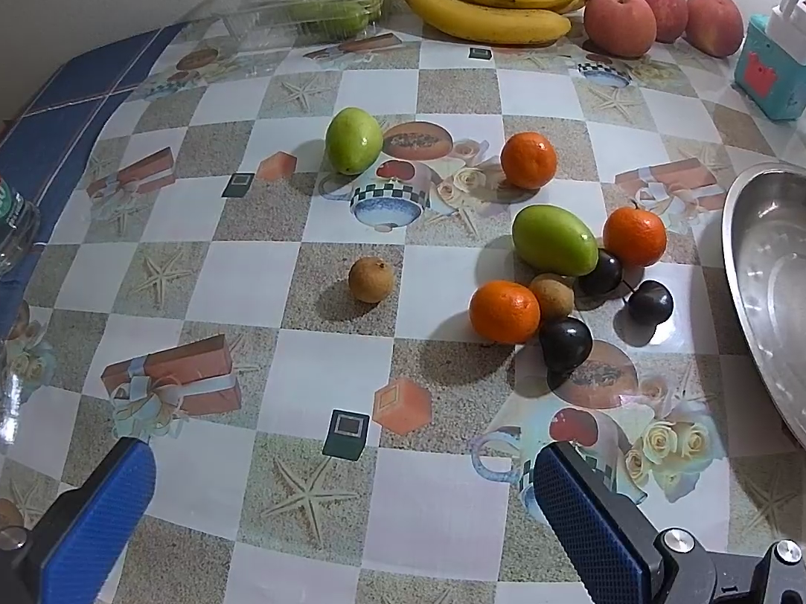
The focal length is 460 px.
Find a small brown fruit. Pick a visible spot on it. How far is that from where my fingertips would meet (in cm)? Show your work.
Where the fingertips would meet: pixel (339, 426), depth ≈ 13.1 cm
Small brown fruit: pixel (371, 278), depth ≈ 24.5 cm
Forward = object depth - fingertip depth = 24.5 - 13.1 = 11.4 cm
Right of the fingertips ≈ 1.7 cm
Down from the fingertips ≈ -5.0 cm
Distance = √(forward² + right² + down²) = √(11.4² + 1.7² + (-5.0)²) = 12.6 cm
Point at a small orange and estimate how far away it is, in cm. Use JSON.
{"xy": [636, 235], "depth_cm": 21.2}
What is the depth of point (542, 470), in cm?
10.2
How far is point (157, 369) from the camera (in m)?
0.269
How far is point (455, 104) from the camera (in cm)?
32.4
